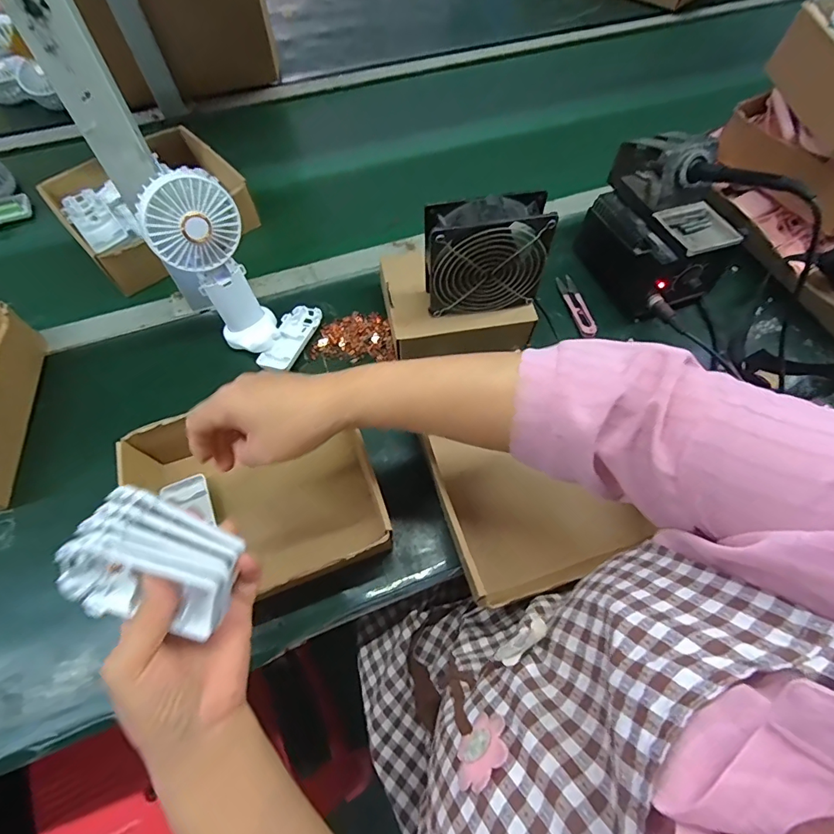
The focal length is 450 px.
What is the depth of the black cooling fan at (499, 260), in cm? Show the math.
Opposite edges: (424, 233), (555, 233)
True span ≈ 13.5 cm
Span in pixels = 555 − 424 = 131 px
Distance = focal length × true span ÷ span in pixels = 450 × 13.5 ÷ 131 = 46.4 cm
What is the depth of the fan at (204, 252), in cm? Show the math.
Opposite edges: (151, 179), (273, 341)
True span ≈ 21.2 cm
Span in pixels = √((273 − 151)² + (341 − 179)²) = 203 px
Distance = focal length × true span ÷ span in pixels = 450 × 21.2 ÷ 203 = 47.0 cm
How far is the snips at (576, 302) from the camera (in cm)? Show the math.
Opposite edges: (563, 278), (592, 338)
True span ≈ 8.6 cm
Span in pixels = √((592 − 563)² + (338 − 278)²) = 67 px
Distance = focal length × true span ÷ span in pixels = 450 × 8.6 ÷ 67 = 57.8 cm
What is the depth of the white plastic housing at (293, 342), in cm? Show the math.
Opposite edges: (310, 307), (269, 369)
True span ≈ 8.8 cm
Span in pixels = √((310 − 269)² + (369 − 307)²) = 74 px
Distance = focal length × true span ÷ span in pixels = 450 × 8.8 ÷ 74 = 53.5 cm
